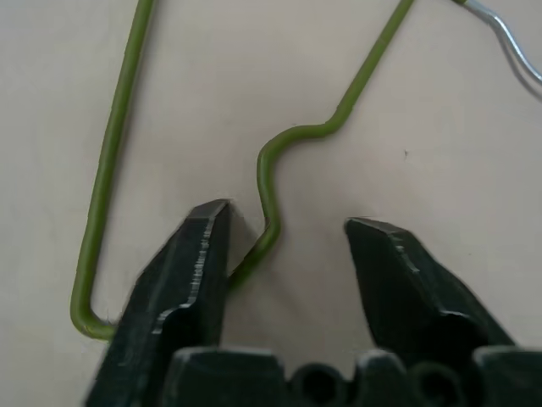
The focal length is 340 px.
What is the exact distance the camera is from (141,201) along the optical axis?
0.10 m

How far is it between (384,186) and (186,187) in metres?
0.07

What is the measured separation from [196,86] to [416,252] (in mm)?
83

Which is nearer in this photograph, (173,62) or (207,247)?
(207,247)

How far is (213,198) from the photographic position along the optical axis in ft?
0.34

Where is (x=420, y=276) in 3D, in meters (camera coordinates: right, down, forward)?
(0.031, 0.015, 0.066)

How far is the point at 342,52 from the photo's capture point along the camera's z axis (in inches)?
4.82

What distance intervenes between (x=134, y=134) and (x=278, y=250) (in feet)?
0.19

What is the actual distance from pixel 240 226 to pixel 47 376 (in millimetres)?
64

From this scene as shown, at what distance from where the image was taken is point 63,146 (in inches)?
3.86

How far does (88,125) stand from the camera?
10.0 centimetres

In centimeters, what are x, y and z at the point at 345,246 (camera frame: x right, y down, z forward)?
(2.5, 1.4, 10.7)

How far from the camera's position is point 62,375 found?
3.42 inches

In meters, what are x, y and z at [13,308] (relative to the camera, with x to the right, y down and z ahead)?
(-0.068, 0.028, 0.088)

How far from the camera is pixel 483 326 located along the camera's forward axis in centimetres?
6.2

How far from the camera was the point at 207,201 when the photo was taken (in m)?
0.10

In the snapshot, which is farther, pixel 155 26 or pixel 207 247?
pixel 155 26

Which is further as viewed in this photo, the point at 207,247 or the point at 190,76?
the point at 190,76

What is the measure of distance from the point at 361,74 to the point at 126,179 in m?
0.09

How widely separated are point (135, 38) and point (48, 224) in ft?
0.21

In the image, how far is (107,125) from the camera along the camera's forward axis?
0.10 metres
